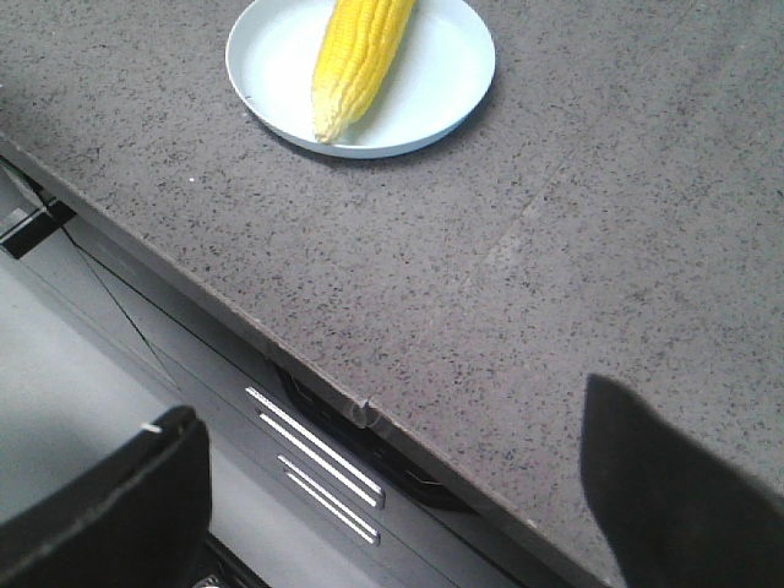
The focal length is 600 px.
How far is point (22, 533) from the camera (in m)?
0.073
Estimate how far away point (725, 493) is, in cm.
7.8
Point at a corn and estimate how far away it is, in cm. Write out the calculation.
Location: (357, 55)
Opposite edges: (319, 52), (385, 77)
Apparent size = sqrt((385 - 319)**2 + (77 - 52)**2) = 71 px
Physical size ~ 4.5 cm
Depth = focal length * physical size / apparent size = 600 * 4.5 / 71 = 38.0 cm
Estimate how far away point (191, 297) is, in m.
0.358
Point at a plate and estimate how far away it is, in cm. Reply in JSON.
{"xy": [447, 74], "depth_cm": 43.2}
